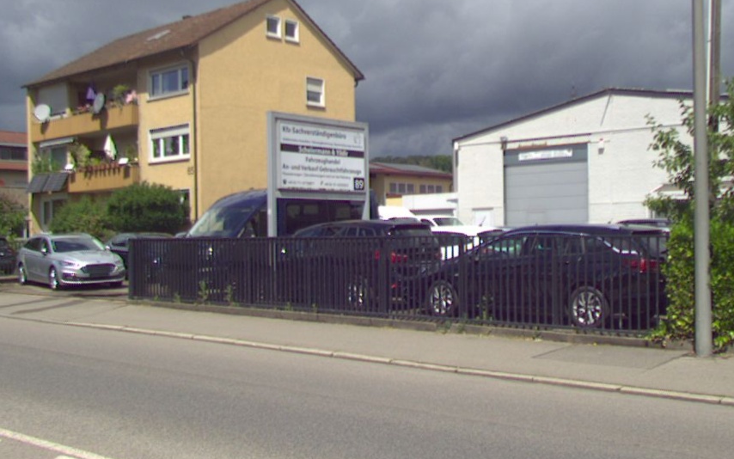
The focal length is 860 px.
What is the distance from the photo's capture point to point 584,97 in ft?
111

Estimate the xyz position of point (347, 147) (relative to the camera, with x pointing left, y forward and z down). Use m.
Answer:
(0.39, 17.70, -1.65)

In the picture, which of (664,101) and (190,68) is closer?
(664,101)

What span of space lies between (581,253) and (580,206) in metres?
23.2

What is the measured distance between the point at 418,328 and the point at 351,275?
1618 mm

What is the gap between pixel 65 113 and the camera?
1727 inches

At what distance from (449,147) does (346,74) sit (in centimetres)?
791

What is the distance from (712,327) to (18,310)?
14735 millimetres

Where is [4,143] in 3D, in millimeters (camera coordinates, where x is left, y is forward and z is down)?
(30697, 73486, -7090)

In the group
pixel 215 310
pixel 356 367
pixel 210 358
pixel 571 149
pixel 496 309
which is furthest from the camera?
pixel 571 149

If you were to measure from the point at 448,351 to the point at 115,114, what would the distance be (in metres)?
32.3

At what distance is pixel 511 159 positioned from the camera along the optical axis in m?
36.3

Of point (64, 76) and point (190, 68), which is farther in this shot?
point (64, 76)

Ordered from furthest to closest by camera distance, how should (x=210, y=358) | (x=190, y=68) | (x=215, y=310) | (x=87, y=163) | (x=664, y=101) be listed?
1. (x=87, y=163)
2. (x=190, y=68)
3. (x=664, y=101)
4. (x=215, y=310)
5. (x=210, y=358)

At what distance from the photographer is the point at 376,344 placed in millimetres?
11925

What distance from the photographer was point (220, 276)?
16.3m

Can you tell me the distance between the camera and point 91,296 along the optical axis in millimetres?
21698

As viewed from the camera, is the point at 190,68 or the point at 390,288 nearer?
the point at 390,288

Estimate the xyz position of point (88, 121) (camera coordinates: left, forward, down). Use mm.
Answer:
(13447, 41676, -5042)

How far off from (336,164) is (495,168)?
20396 millimetres

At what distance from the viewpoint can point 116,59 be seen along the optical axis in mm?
42027

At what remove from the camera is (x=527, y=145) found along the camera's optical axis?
35706mm

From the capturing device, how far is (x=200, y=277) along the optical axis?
54.5 feet
